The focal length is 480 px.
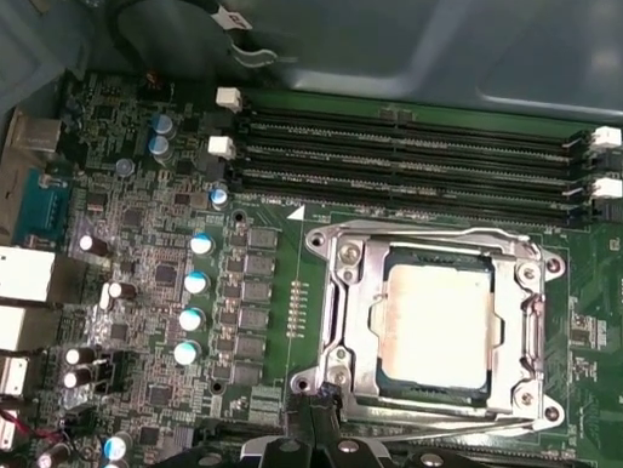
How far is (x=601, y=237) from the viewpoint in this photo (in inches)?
7.99

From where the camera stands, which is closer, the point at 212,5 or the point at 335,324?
the point at 212,5

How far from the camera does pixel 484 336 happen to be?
18.5 centimetres

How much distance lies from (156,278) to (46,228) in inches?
1.87

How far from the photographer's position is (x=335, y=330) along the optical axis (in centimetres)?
18.5

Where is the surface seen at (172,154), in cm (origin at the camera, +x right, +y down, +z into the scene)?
(-5.8, -3.3, 19.8)

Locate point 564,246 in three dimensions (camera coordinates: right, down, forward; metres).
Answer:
(0.102, 0.005, 0.201)

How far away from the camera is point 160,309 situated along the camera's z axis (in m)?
0.19

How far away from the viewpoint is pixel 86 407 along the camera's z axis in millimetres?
174

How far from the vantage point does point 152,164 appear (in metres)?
0.20

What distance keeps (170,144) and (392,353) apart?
0.12 metres

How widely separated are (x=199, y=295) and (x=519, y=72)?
148 millimetres

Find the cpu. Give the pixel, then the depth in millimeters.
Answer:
[434,324], 184 millimeters

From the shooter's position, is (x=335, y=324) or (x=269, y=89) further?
(x=269, y=89)

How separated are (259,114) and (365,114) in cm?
4.5

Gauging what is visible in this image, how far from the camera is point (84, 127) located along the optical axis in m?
0.20

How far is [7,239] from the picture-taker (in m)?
0.17

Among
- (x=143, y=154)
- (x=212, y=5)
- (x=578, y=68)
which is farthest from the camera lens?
(x=143, y=154)
